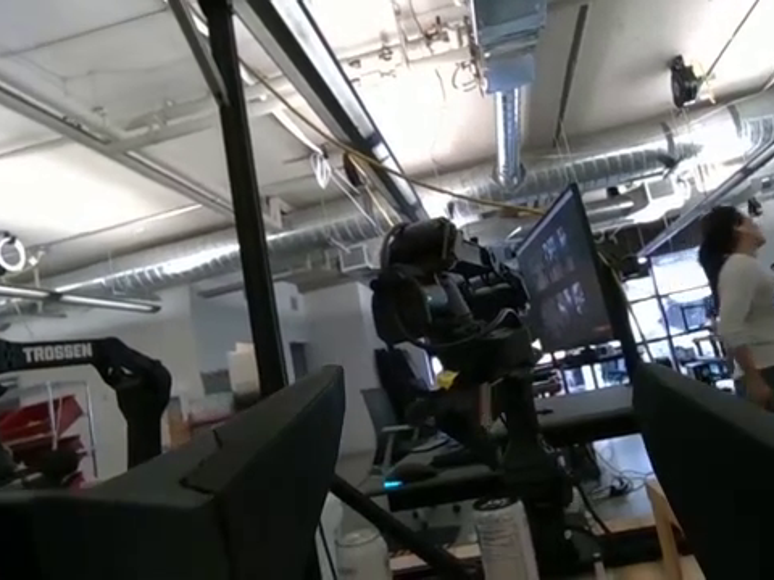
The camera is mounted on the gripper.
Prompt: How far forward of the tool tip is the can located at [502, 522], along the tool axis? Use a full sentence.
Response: Measured along the approach axis, the fingertips are short of the can located at [502, 522] by 11.8 inches.

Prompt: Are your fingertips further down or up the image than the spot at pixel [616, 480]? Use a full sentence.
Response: In the image, the fingertips appear further up.

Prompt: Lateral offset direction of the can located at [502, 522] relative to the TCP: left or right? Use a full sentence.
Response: With respect to the fingers, the can located at [502, 522] is located on the right.

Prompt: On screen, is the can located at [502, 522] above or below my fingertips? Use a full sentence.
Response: In the picture, the can located at [502, 522] is below the fingertips.

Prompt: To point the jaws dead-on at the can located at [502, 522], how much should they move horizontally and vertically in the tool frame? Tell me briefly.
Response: Move the gripper 1.7 inches right and 13.1 inches down.

